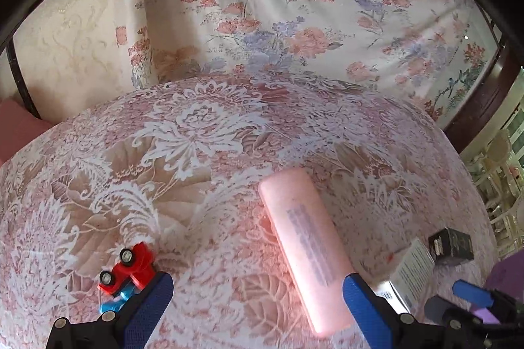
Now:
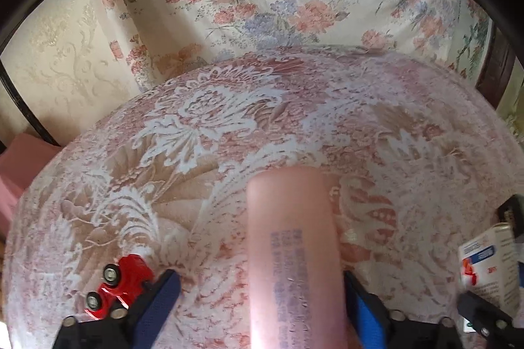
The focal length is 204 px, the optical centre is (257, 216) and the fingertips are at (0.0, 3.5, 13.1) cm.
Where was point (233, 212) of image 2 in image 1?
[221, 217]
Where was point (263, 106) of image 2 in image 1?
[250, 132]
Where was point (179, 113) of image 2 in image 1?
[177, 122]
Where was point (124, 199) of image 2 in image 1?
[126, 192]
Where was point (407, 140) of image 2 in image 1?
[358, 177]
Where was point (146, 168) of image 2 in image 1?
[146, 168]
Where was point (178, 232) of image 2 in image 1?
[176, 227]
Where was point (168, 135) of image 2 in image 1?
[167, 142]
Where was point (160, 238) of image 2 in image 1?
[160, 230]
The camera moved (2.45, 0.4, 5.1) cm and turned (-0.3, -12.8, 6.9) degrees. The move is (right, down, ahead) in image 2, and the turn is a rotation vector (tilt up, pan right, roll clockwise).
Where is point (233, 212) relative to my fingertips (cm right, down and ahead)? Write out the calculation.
Same point in image 1: (221, 217)
Lens distortion: small
Corrected for the turn = (221, 217) rotated by (0.3, 12.8, -6.9) degrees = (267, 217)
Disparity in x = 267 − 233 = 34 px
Pixels from centre = 267 − 257 = 10 px
Depth = (focal length × move right − pixels from centre × move ahead) ÷ disparity = (204 × 2.45 − 10 × 5.1) ÷ 34 = (499.8 − 51) ÷ 34 = 448.8 ÷ 34 = 13.2 cm
Right of the camera = (x − centre x) × depth ÷ focal length = (233 − 257) × 13.2 ÷ 204 = -1.6 cm
Down from the camera = (y − centre y) × depth ÷ focal length = (212 − 216) × 13.2 ÷ 204 = -0.3 cm
Offset = (right, down, depth) − fingertips = (-1.6, -0.3, 13.2) − (0.0, 3.5, 13.1) = (-1.6, -3.8, 0.1) cm
Is that point where the fingertips would close? no
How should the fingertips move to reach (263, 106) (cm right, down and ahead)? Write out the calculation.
Same point in image 1: (250, 132)
Lens distortion: too large to triangulate
Estimated depth ≈ 18.2 cm
Right of the camera ≈ 0.6 cm
Down from the camera ≈ -11.0 cm
Offset = (right, down, depth) − fingertips = (0.6, -11.0, 18.2) − (0.0, 3.5, 13.1) = (0.6, -14.5, 5.1) cm
Is that point where the fingertips would close? no
